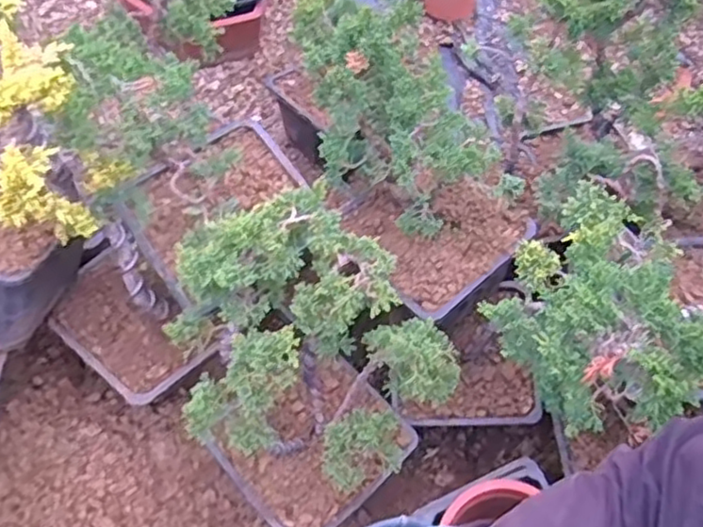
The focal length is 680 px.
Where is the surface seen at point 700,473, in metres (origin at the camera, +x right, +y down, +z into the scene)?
(0.158, 0.095, 0.297)

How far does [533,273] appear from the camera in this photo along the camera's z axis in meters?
0.622

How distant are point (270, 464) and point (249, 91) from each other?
2.259ft

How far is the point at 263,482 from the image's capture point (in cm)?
73.3

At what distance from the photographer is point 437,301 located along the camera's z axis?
0.704 meters

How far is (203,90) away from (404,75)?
0.623 meters

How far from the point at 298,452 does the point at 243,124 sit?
14.31 inches

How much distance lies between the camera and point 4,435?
78.7 centimetres

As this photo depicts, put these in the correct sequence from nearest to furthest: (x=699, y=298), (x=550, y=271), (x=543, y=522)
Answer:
(x=543, y=522) → (x=550, y=271) → (x=699, y=298)

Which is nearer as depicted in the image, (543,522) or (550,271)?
(543,522)

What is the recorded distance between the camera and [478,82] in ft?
4.083

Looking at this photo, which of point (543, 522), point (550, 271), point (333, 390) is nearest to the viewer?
point (543, 522)

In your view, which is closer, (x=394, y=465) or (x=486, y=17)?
(x=394, y=465)

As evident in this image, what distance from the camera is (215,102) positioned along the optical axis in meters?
1.184

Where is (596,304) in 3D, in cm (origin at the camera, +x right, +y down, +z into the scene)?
(16.0, 2.7, 43.1)

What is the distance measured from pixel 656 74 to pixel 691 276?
0.994 ft

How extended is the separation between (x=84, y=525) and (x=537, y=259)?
53.8 cm

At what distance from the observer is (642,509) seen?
0.325m

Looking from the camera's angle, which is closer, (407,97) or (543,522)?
(543,522)

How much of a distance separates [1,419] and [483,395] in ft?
1.711

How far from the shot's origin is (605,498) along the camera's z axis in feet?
1.114

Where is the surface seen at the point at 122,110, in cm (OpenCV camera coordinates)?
(-18.9, -13.0, 59.4)

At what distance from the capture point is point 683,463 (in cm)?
32.2
